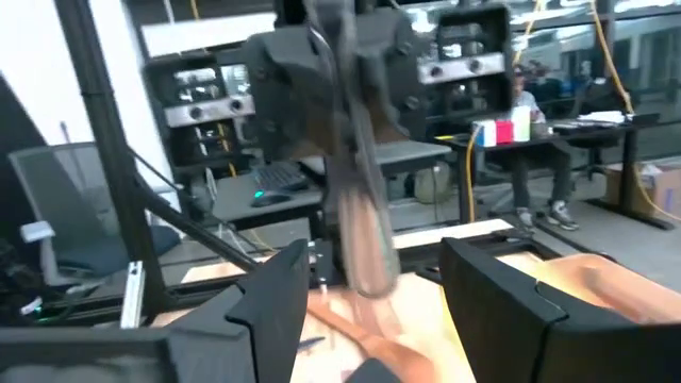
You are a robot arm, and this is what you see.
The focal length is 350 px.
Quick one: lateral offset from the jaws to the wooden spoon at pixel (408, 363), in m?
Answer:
right: 0.065
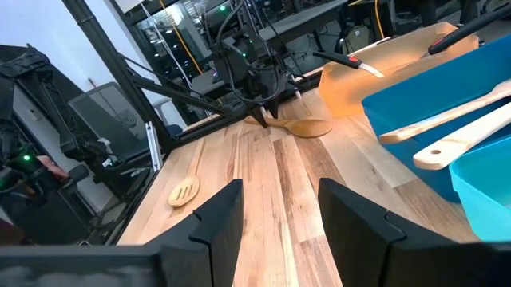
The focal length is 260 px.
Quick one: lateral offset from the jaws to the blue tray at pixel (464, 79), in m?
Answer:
right: 0.287
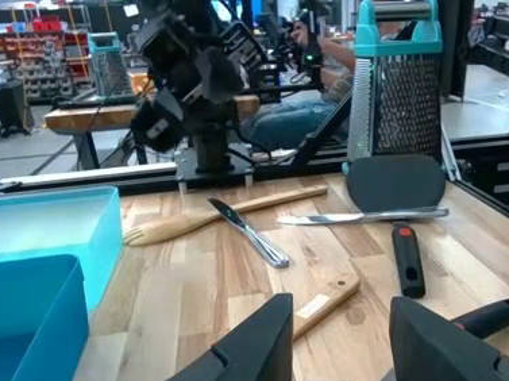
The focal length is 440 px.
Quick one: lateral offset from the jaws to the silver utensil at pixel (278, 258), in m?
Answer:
left: 0.043
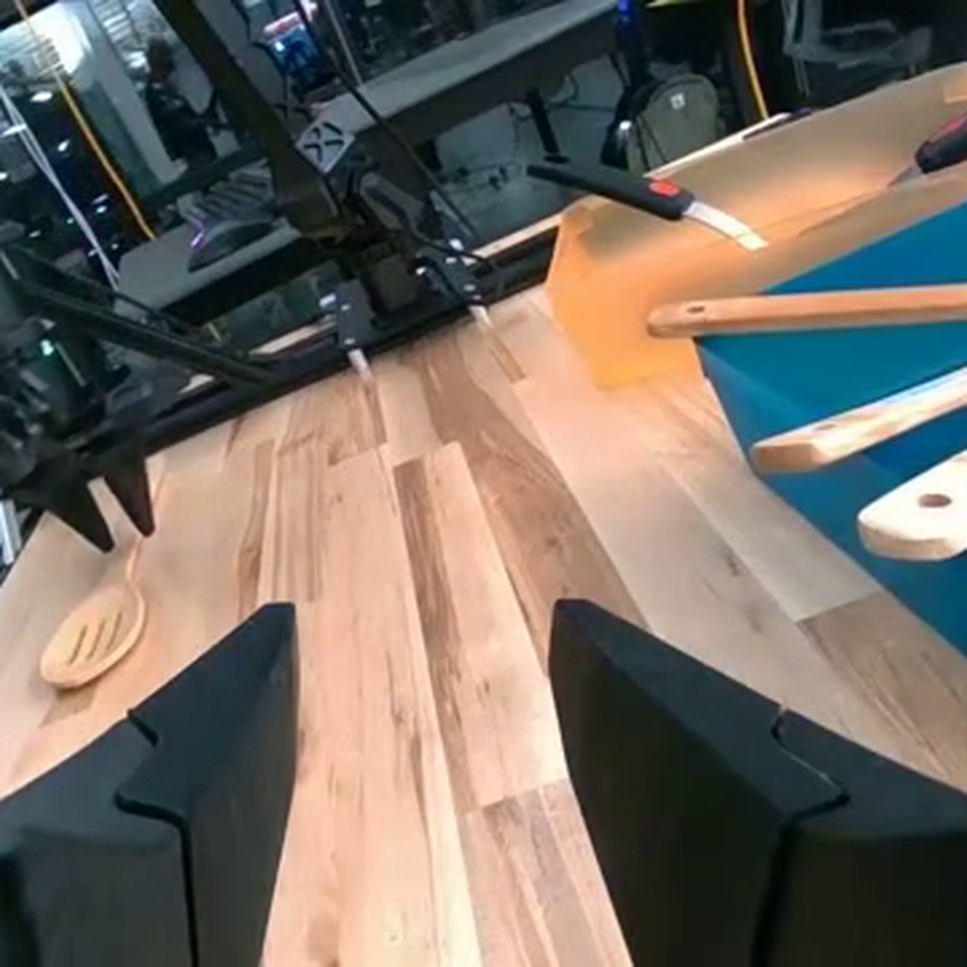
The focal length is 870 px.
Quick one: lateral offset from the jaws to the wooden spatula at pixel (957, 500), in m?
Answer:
right: 0.135
